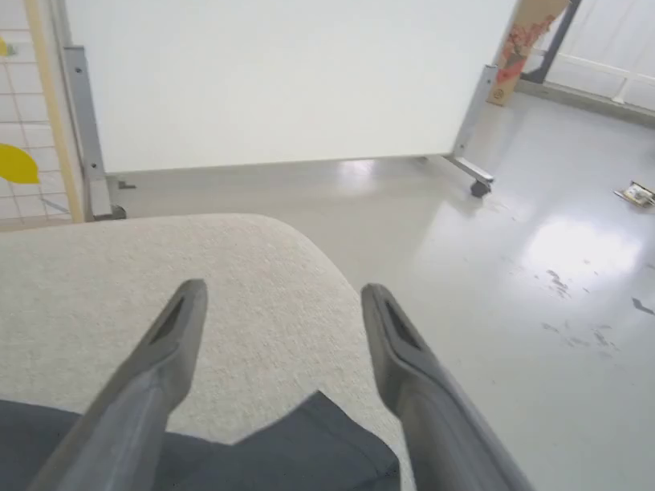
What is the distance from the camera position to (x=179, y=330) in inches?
3.30

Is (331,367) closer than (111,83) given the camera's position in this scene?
Yes

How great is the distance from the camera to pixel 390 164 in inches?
58.26

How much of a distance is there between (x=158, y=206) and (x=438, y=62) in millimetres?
882

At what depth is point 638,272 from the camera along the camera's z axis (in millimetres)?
1158

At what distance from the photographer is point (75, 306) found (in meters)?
0.26

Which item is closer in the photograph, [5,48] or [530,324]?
[5,48]

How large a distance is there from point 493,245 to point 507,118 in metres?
1.22

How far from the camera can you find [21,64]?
1.909ft

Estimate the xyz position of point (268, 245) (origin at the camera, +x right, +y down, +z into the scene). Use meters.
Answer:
(-0.060, 0.000, 0.400)

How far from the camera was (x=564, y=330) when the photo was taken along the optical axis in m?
0.93

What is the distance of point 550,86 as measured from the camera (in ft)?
8.22

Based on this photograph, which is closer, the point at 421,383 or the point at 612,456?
the point at 421,383

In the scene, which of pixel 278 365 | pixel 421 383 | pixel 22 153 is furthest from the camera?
pixel 22 153

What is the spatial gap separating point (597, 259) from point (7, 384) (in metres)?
1.34

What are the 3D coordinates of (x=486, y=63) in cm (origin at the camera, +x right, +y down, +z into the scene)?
(47.2, -54.4, 126.0)

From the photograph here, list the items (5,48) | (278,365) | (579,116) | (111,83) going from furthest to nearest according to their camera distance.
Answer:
(579,116)
(111,83)
(5,48)
(278,365)

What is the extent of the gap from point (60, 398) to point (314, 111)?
3.305ft

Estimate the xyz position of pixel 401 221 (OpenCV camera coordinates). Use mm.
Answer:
(210, -70, 1180)

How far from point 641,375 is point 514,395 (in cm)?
31.0

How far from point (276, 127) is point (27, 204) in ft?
2.08

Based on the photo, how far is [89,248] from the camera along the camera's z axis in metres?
0.33

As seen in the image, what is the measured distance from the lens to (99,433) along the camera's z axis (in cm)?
5.8
